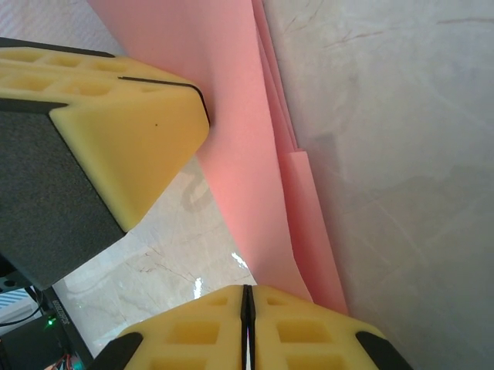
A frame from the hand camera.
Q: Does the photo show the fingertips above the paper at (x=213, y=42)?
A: no
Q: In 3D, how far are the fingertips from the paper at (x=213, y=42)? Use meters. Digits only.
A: 0.08
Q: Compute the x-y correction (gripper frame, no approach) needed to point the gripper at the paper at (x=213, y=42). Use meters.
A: left: 0.01 and up: 0.07
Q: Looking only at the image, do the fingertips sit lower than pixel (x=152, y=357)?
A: no
